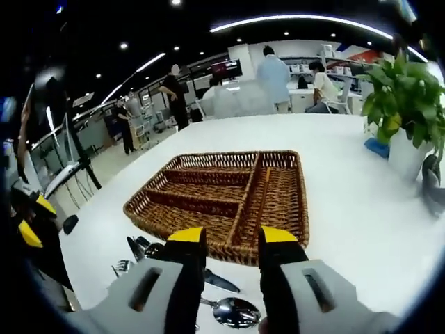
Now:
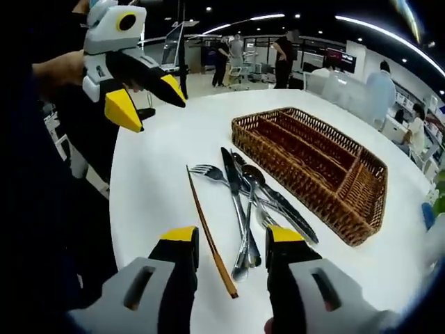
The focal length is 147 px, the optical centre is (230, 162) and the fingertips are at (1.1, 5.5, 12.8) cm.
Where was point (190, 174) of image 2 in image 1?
[117, 272]
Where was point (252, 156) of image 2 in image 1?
[152, 234]
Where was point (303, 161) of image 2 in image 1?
[199, 212]
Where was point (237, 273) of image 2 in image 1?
out of view
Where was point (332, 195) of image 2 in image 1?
[222, 245]
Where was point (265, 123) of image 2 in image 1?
[152, 193]
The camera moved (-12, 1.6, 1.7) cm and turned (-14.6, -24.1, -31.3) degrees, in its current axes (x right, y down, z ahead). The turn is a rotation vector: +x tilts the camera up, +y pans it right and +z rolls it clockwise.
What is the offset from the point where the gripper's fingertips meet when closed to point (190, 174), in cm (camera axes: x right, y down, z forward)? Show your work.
Same point in image 1: (117, 272)
Lens distortion: too large to triangulate
Estimated depth ≈ 25.7 cm
Right of the camera = (x − centre x) × depth / focal length = (190 − 230) × 25.7 / 147 = -7.0 cm
Down from the camera = (y − centre y) × depth / focal length = (174 − 162) × 25.7 / 147 = 2.1 cm
Offset = (right, down, depth) − fingertips = (-7.0, 2.1, 25.7) − (1.1, 5.5, 12.8) = (-8.1, -3.4, 12.9) cm
Would closing now pinch that exact spot? no
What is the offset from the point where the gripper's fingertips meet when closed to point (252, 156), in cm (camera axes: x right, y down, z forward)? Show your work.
Same point in image 1: (152, 234)
Lens distortion: too large to triangulate
Estimated depth ≈ 28.4 cm
Right of the camera ≈ 4.4 cm
Down from the camera ≈ -1.1 cm
Offset = (right, down, depth) − fingertips = (4.4, -1.1, 28.4) − (1.1, 5.5, 12.8) = (3.3, -6.6, 15.6) cm
Would closing now pinch that exact spot? no
